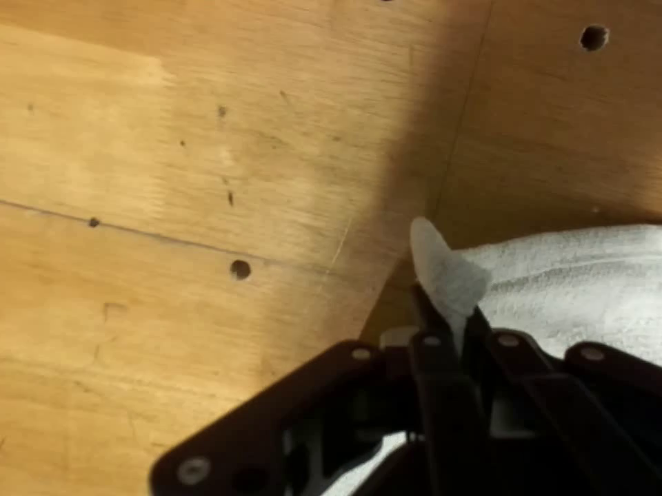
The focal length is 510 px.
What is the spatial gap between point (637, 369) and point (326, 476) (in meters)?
0.07

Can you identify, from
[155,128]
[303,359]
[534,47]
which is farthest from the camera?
[303,359]

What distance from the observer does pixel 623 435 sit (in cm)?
8.6

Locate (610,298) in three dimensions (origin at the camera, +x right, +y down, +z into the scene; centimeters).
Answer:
(11.9, 2.2, 21.1)

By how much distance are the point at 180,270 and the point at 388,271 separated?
0.312 ft

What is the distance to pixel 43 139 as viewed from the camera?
222 mm

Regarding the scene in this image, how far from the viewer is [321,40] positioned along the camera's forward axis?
0.20 metres

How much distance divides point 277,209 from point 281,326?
56 millimetres

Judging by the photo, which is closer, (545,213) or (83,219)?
(545,213)

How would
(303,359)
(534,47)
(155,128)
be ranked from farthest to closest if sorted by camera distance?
(303,359), (155,128), (534,47)

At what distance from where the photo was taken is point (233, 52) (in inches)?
7.97

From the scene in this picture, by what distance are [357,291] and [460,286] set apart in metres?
0.08

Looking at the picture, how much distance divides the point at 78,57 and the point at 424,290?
167 millimetres

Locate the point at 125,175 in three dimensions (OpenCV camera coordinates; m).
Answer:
(-0.089, -0.032, 0.223)

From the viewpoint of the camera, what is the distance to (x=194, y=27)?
20.1 centimetres

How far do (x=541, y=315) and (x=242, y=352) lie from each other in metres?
0.14

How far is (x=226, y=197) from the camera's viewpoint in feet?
0.73

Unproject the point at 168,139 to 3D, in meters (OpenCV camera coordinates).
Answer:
(-0.068, -0.046, 0.216)

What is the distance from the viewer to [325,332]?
0.24 m

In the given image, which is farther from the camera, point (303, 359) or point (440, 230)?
point (303, 359)

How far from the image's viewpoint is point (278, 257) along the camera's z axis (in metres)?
0.23

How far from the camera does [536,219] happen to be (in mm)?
210
